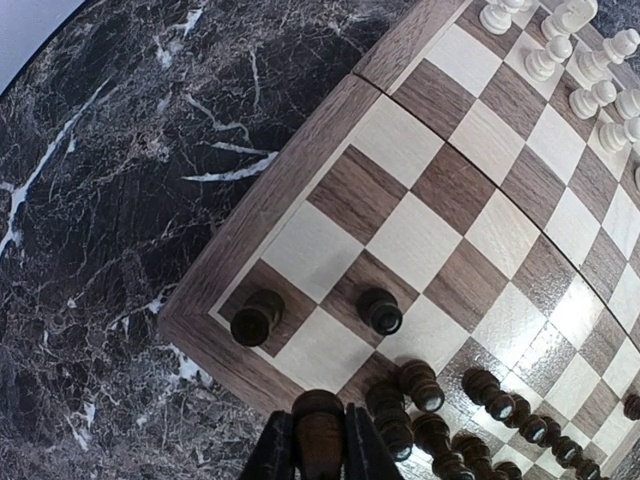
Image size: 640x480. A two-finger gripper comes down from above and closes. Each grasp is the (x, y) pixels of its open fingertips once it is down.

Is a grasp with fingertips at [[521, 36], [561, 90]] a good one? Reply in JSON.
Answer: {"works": true}

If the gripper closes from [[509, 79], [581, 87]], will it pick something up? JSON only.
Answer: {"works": false, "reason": "slips"}

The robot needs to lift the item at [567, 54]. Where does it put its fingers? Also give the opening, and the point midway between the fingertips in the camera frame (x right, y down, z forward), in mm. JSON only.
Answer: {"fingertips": [[517, 34], [565, 92]], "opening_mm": 37, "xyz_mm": [114, -88, 127]}

